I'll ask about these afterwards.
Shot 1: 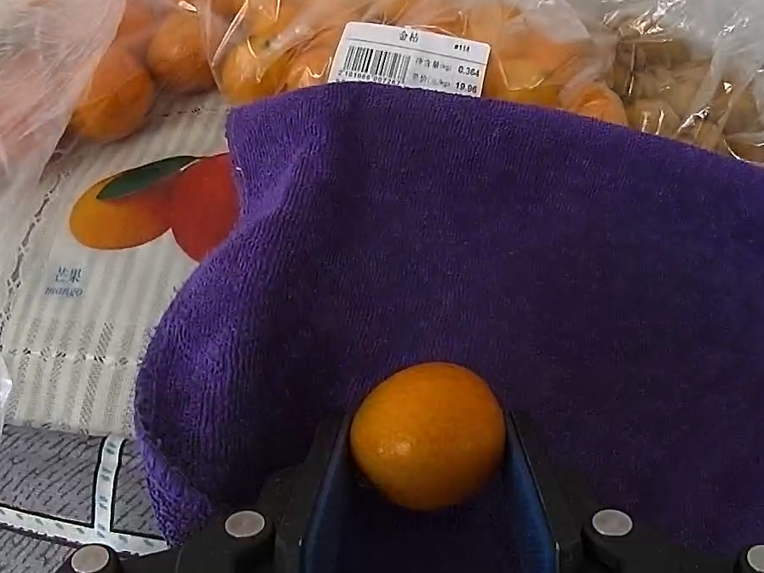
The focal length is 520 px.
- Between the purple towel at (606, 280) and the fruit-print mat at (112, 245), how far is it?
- 16.6 cm
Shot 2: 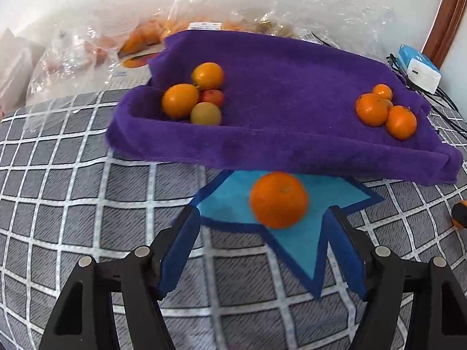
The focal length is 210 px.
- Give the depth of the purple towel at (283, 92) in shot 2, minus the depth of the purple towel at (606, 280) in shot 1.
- 8.2 cm
